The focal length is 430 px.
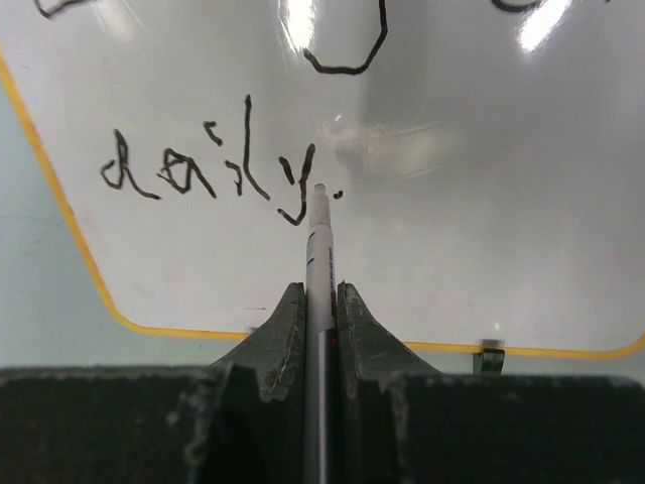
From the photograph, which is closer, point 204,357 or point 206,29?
point 206,29

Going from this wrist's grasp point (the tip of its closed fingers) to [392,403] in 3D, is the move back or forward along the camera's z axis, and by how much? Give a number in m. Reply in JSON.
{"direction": "back", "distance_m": 0.109}

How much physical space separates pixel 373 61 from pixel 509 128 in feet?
0.23

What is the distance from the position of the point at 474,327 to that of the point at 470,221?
0.08 meters

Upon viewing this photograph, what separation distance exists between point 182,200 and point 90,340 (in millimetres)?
175

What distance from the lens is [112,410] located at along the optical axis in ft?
0.11

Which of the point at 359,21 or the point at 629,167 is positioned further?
the point at 629,167

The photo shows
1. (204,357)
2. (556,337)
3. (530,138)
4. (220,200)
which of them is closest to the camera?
(530,138)

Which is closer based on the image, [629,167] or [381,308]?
[629,167]

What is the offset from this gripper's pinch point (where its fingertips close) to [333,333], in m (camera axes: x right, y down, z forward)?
(0.002, 0.006, -0.037)

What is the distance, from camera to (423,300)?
0.26 meters

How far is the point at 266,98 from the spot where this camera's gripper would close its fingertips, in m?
0.10

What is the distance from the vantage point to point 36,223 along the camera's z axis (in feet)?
1.19

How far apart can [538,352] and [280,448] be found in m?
0.26

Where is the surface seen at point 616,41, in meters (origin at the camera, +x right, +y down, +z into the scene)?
(0.116, -0.079, 0.169)

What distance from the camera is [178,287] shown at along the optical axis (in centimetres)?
27.8

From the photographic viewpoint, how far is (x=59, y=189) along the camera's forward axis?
0.24 meters

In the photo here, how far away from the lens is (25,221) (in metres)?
0.36

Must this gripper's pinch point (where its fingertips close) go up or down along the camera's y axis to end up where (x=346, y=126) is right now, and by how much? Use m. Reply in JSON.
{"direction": "up", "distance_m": 0.071}

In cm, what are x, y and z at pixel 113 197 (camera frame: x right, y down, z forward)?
(-11.6, -2.5, 24.1)

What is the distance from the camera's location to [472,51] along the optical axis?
17.7 cm

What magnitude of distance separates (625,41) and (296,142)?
14.1 cm

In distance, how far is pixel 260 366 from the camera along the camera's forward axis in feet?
0.26

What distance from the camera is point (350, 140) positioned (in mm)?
205

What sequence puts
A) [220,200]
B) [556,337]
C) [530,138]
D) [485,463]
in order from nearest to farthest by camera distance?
[485,463] < [530,138] < [220,200] < [556,337]

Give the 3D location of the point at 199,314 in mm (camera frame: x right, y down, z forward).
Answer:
(-82, 48, 289)

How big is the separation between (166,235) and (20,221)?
19.9 cm
